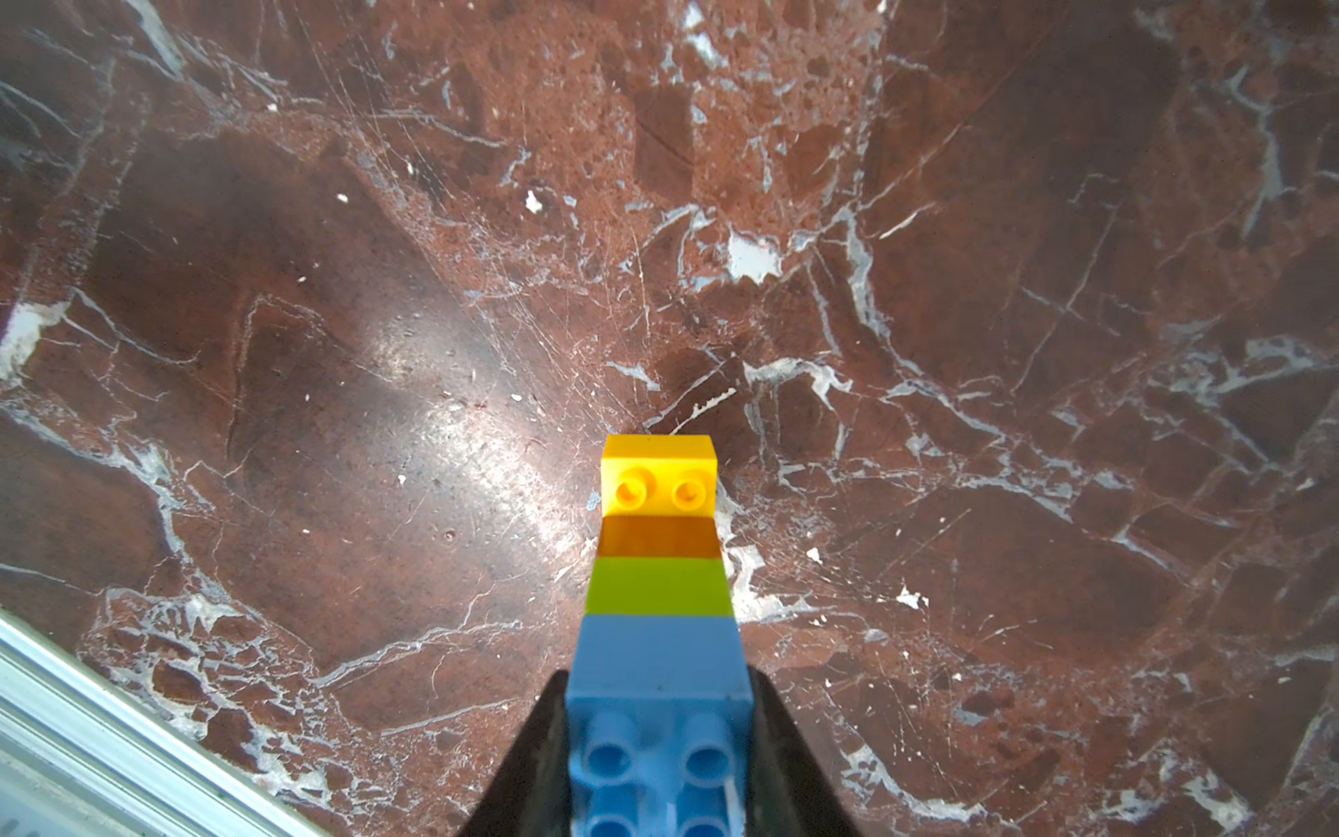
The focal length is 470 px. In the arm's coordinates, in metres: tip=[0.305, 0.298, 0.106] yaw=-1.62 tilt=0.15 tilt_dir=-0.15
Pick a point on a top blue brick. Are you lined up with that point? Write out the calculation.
Top blue brick: pixel (656, 653)
Spot straight below the gripper: (657, 690)
Gap right in the picture ≈ 0.000 m
Gap up in the picture ≈ 0.012 m
Picture right, in the arm's axes = (cos(yaw), sin(yaw)) = (cos(-1.62), sin(-1.62)) = (-0.049, -0.999)
Picture up, in the arm's axes = (-sin(yaw), cos(yaw)) = (0.999, -0.049)
Move = gap right × picture right + gap up × picture up = 0.000 × (-0.049, -0.999) + 0.012 × (0.999, -0.049) = (0.012, -0.001) m
Goal = tip + move = (0.305, 0.298) + (0.012, -0.001) = (0.317, 0.297) m
Distance to move = √(0.012² + (-0.001)²) = 0.012 m
Lined up (within 0.02 m)? 0.012 < 0.02, so yes
